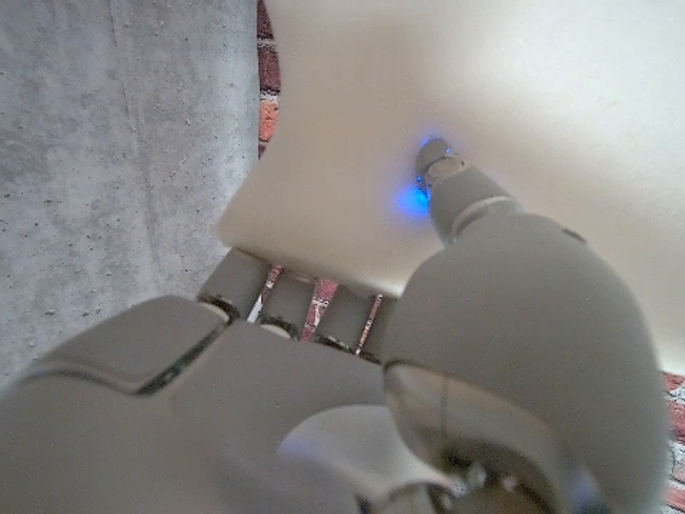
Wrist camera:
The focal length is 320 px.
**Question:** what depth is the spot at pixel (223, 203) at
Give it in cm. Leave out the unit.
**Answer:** 65.1

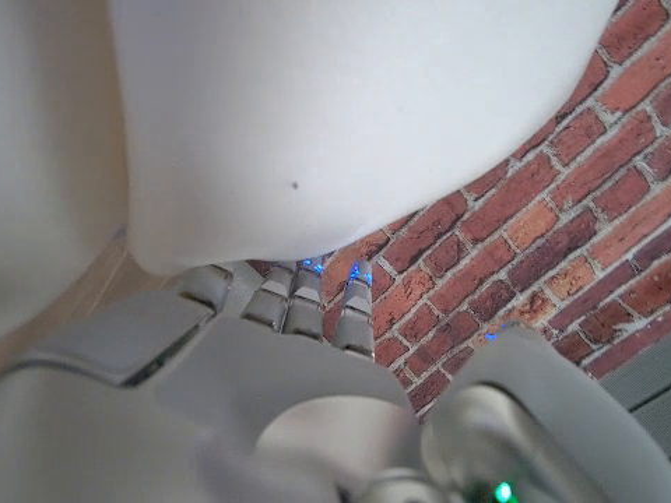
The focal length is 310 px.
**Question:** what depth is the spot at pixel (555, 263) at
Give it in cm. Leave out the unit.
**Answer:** 62.2

